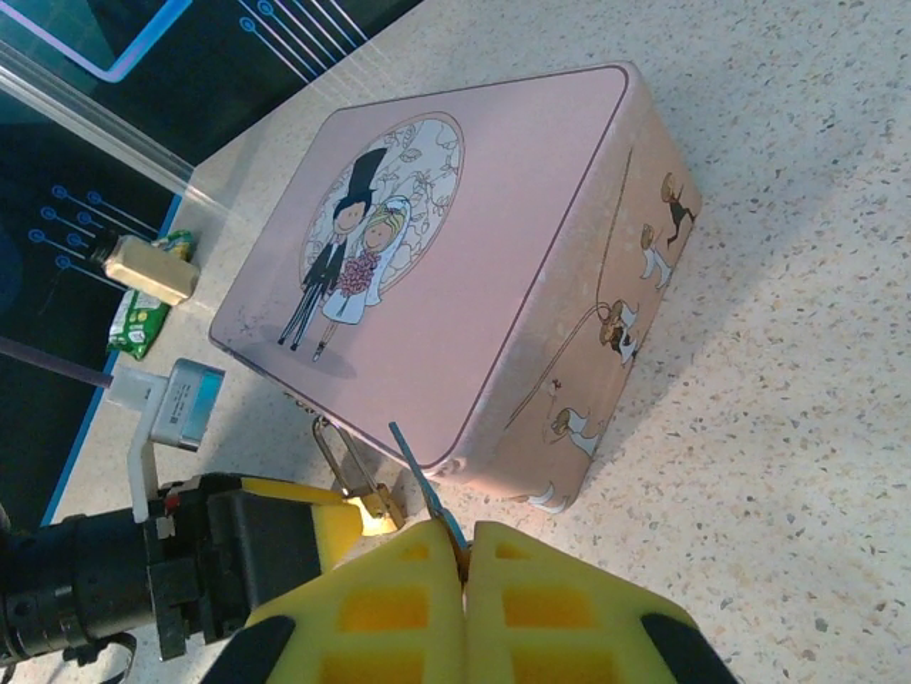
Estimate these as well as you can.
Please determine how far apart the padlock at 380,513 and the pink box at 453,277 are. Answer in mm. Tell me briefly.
Best guess: 144 mm.
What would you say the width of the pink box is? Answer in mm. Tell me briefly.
Close to 174 mm.
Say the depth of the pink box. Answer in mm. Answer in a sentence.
It's roughly 228 mm from the lens.
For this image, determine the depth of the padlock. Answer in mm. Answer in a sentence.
The camera is 300 mm from the padlock.
